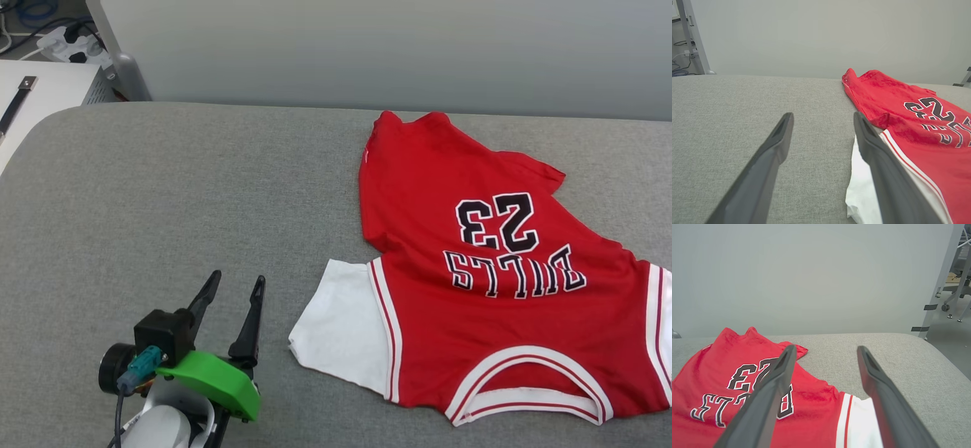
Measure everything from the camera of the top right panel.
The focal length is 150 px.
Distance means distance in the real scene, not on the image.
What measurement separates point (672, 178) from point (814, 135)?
0.186 meters

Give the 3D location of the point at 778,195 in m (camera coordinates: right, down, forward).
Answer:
(-0.050, 0.096, 0.174)

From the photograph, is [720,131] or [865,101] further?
[865,101]

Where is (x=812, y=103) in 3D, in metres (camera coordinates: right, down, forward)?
(-0.019, -0.019, 0.315)

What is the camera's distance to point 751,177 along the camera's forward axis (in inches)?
2.42

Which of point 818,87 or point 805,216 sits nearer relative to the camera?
point 805,216

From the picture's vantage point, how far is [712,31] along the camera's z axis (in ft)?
1.722

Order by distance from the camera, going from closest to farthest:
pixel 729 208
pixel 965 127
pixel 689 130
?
1. pixel 729 208
2. pixel 689 130
3. pixel 965 127

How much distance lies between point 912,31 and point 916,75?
0.207 metres

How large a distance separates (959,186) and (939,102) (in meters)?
0.213

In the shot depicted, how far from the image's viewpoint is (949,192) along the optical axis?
0.197m

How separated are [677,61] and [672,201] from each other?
61.03 inches

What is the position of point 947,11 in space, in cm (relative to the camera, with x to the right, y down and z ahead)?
(46.1, -36.9, 53.0)

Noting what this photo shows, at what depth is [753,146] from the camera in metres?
0.216

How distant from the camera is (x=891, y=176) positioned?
0.206 ft

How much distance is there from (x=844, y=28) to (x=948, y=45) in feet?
1.463

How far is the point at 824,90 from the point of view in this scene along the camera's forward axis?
14.53 inches

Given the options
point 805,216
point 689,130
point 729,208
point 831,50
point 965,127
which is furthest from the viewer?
point 831,50

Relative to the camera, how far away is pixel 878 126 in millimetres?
276

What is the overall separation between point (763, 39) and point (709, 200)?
1.811ft

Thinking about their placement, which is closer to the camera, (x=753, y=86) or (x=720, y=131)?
(x=720, y=131)

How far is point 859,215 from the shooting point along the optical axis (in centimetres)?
17.0

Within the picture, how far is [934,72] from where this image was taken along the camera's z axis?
0.694 metres
